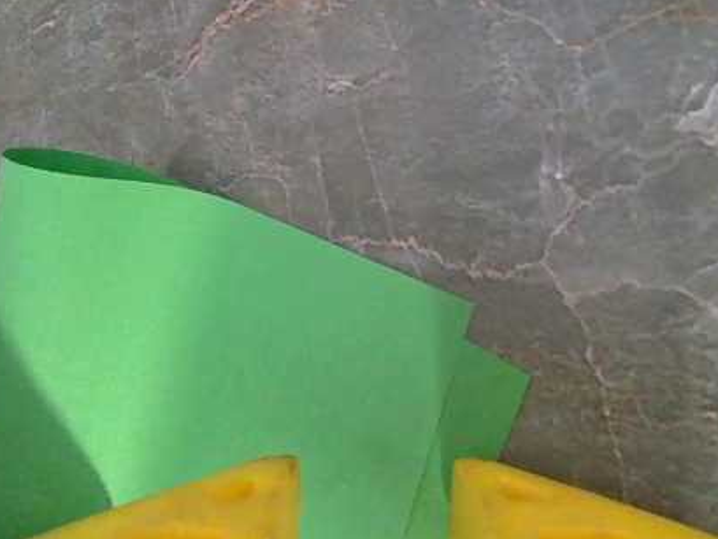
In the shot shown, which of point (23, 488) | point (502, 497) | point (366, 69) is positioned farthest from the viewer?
point (23, 488)

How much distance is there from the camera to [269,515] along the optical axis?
0.07 meters

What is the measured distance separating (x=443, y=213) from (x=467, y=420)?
2.8 cm

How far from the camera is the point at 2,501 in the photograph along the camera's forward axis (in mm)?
128

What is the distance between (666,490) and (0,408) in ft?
0.36

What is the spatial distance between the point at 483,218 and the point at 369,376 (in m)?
0.03

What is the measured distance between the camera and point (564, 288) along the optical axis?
0.279ft

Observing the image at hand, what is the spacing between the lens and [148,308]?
0.12 meters

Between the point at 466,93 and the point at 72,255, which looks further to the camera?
the point at 72,255

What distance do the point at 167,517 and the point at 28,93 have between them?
0.11 m

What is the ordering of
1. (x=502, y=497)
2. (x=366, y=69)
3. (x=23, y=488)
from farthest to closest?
1. (x=23, y=488)
2. (x=366, y=69)
3. (x=502, y=497)

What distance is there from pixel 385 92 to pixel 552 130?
26mm

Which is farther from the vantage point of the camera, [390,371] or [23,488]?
[23,488]

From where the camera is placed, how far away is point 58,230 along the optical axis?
116 millimetres

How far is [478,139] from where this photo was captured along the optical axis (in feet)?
0.29

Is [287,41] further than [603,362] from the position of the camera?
Yes

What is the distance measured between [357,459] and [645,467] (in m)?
0.04

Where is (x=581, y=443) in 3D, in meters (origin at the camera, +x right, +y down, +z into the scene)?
(0.028, 0.021, 0.085)

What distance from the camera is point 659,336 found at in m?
0.08

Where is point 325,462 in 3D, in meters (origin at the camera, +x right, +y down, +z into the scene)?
(-0.005, 0.029, 0.107)

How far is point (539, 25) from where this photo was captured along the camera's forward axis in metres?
0.08

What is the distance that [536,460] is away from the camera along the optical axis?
0.09 metres

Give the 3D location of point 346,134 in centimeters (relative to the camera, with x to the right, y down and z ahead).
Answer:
(-0.2, -2.0, 10.2)
